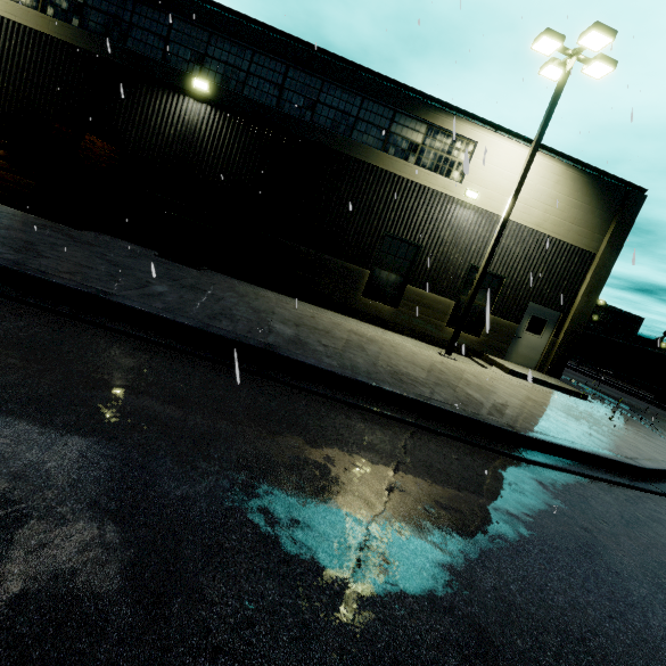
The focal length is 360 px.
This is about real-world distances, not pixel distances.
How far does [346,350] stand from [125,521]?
5250 millimetres

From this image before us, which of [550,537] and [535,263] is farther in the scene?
[535,263]

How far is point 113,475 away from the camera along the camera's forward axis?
7.73 feet

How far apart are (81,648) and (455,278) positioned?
13869 mm

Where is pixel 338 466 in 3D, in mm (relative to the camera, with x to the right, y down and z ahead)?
(55, 1236, 3429)

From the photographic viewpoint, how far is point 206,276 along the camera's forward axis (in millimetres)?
9714

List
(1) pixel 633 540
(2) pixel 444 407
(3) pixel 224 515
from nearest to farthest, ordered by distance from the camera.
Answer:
(3) pixel 224 515 → (1) pixel 633 540 → (2) pixel 444 407

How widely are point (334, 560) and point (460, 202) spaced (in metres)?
13.3

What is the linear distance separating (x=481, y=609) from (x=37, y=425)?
3.22m

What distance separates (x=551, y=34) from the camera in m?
10.2

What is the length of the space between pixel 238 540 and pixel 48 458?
130 cm

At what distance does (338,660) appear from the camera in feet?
5.79

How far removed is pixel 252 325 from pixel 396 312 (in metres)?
8.49

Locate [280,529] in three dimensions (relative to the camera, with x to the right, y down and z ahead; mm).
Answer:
(-341, 1284, 2417)

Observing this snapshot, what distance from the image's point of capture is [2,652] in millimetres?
1368

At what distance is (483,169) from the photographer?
12907 millimetres

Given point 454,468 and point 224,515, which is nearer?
point 224,515

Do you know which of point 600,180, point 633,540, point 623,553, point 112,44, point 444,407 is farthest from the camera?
point 600,180

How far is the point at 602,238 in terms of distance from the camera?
1370 cm

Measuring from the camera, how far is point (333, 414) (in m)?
4.52

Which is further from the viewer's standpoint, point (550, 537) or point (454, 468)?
point (454, 468)

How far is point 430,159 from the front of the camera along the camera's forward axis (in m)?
12.9

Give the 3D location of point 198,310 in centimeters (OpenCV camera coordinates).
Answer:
(-221, -38, 599)
